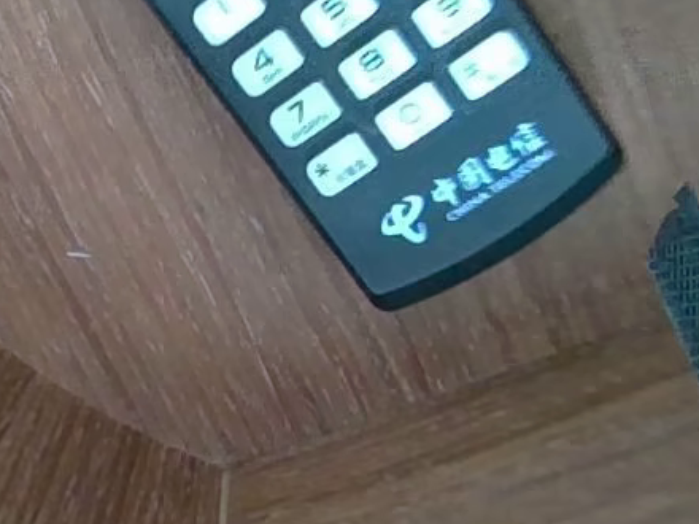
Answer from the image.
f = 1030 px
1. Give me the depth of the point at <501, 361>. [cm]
21.9 cm.
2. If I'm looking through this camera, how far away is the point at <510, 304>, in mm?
214 mm.
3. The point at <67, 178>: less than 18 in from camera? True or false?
True.
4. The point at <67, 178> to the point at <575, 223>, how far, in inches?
3.9 in.
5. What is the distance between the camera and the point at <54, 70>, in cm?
18.9 cm.
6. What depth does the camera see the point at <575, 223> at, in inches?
8.2 in.
